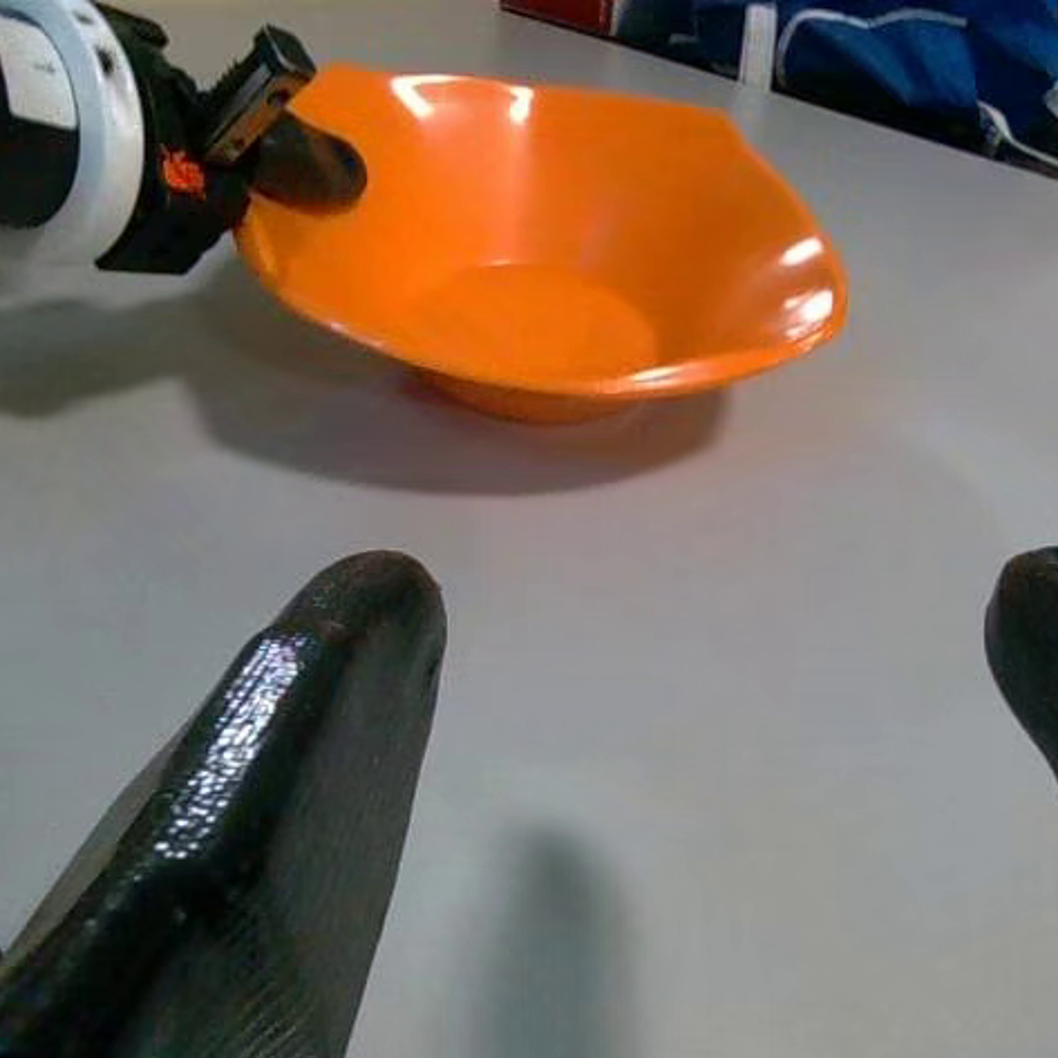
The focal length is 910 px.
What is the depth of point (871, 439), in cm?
30.6
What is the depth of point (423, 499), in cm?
25.0
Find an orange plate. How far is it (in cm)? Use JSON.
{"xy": [575, 256], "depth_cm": 36.2}
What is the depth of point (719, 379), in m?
0.25
